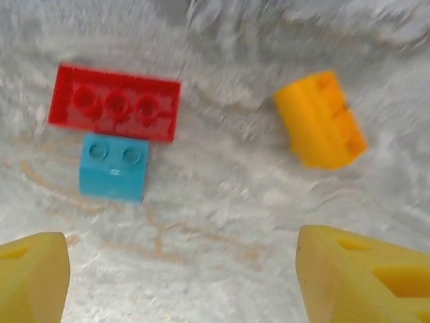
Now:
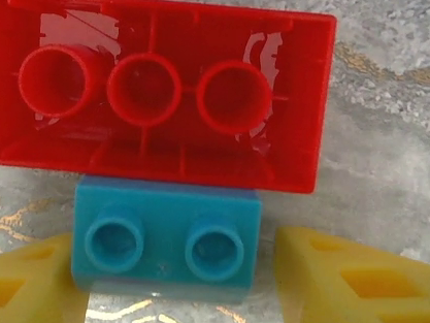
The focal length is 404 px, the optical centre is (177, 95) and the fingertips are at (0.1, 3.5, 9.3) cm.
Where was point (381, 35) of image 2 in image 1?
[215, 90]
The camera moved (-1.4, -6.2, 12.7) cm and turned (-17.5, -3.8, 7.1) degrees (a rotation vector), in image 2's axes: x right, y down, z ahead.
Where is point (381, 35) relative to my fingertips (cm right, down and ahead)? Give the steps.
Match in image 1: (215, 90)
Lens distortion: small
Corrected for the turn = (215, 90) rotated by (17.5, 3.8, -7.1) degrees = (236, -45)
Shift in x = 236 − 381 = -145 px
Pixels from centre = 236 − 177 = 59 px
Depth = (focal length × move right − pixels from centre × move ahead) ÷ shift = (404 × (-1.4) − 59 × 12.7) ÷ (-145) = (-565.6 − 749.3) ÷ (-145) = -1314.9 ÷ (-145) = 9.1 cm
Right of the camera = (x − centre x) × depth ÷ focal length = (381 − 177) × 9.1 ÷ 404 = 4.6 cm
Down from the camera = (y − centre y) × depth ÷ focal length = (35 − 95) × 9.1 ÷ 404 = -1.4 cm
From the fingertips = (right, down, depth) − fingertips = (4.6, -1.4, 9.1) − (0.1, 3.5, 9.3) = (4.5, -4.9, -0.2) cm
Between the fingers? no
